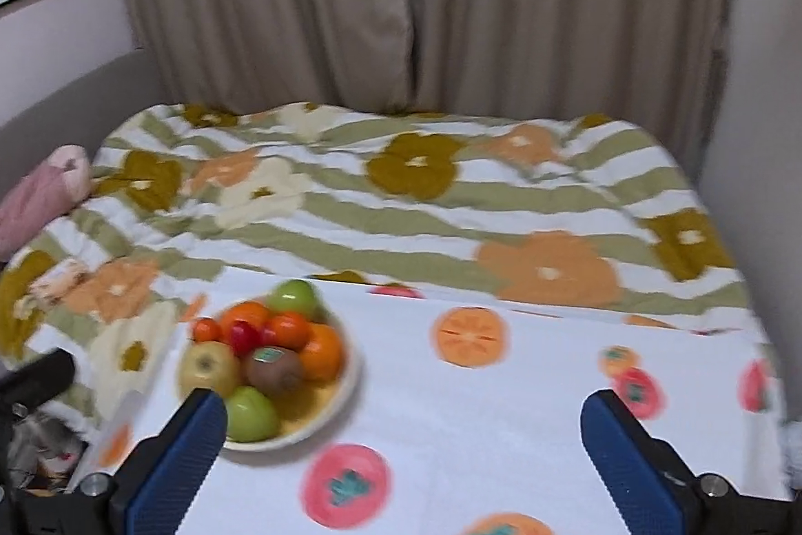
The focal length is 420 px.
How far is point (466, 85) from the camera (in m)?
1.277
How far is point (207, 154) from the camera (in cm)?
120.5
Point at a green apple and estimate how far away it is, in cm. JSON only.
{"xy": [251, 413], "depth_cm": 33.9}
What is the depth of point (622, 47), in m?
1.066
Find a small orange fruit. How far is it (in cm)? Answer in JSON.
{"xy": [323, 354], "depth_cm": 39.2}
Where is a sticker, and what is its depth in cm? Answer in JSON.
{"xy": [346, 485], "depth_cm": 33.7}
